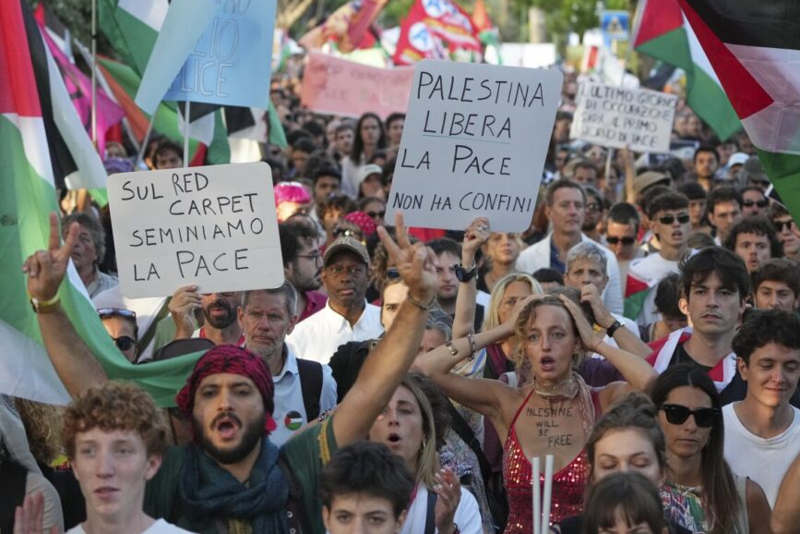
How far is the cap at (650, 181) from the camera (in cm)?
1800.0
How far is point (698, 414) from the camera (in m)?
7.006
